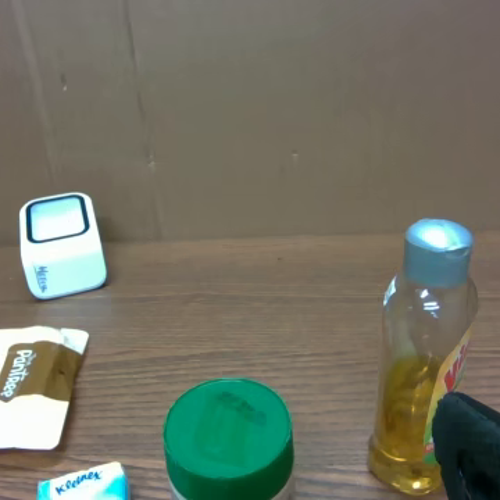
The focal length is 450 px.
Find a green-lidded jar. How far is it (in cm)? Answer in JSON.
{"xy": [227, 428], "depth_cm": 22.4}
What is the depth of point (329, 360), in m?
0.39
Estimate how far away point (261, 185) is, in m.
0.60
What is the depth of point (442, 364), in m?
0.23
